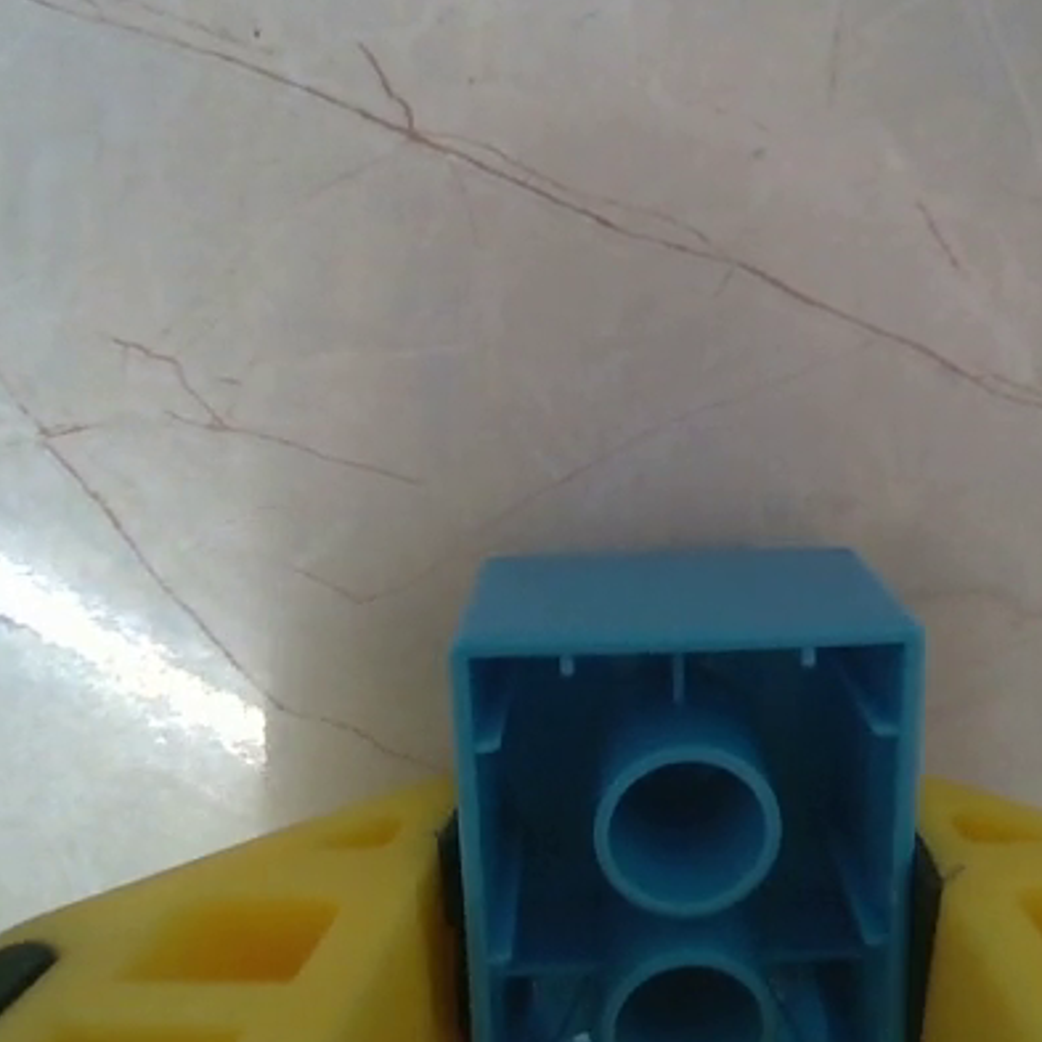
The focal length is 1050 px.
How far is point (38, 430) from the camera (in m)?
0.09
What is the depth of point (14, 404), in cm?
8.5
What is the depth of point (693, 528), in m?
0.09
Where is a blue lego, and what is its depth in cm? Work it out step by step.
Pixel: (685, 727)
Edge pixels: (460, 810), (913, 810)
Span in pixels = 913 − 460 = 453 px
Physical span ≈ 3.2 cm
Depth = focal length × physical span / span in pixels = 1050 × 3.2 / 453 = 7.4 cm
